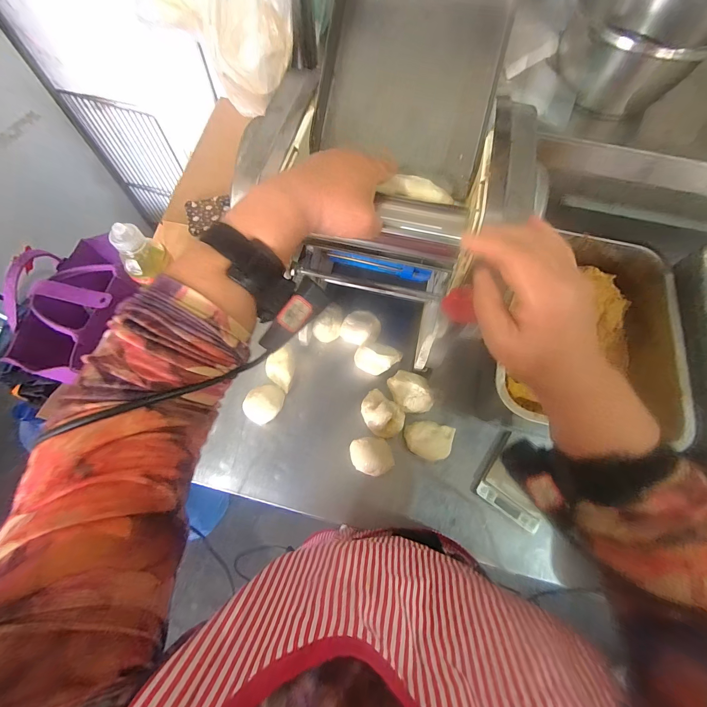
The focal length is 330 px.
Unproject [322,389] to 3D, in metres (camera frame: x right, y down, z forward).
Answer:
(-0.058, 0.067, 0.614)

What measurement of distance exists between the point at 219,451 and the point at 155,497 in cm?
38.8

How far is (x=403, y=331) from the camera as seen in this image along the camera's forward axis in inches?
24.96

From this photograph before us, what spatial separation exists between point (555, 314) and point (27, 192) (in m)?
1.273

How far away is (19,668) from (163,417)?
0.392ft

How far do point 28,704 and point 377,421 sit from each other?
446 millimetres

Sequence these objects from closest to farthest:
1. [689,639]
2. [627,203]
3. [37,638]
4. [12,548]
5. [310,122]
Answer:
1. [37,638]
2. [12,548]
3. [689,639]
4. [310,122]
5. [627,203]

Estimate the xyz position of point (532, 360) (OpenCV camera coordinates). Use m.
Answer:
(0.122, 0.005, 0.223)

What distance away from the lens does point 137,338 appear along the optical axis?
21.3cm

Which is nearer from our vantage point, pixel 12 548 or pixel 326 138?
pixel 12 548

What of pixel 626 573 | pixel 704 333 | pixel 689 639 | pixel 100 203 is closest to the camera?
pixel 689 639

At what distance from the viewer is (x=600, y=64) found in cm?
41.6

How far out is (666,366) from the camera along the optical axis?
0.485 meters

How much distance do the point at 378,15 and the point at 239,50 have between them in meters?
0.168

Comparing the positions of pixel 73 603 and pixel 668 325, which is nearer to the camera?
pixel 73 603

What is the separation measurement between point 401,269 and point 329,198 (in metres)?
0.284

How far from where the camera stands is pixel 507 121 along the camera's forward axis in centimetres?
34.2

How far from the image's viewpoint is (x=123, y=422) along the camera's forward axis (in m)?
0.205

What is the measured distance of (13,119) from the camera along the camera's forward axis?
2.598ft

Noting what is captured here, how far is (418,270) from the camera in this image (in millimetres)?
538

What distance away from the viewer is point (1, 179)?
0.814 m

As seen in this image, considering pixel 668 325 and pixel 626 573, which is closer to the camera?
pixel 626 573

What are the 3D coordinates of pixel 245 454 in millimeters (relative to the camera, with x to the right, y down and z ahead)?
(-184, 172, 560)
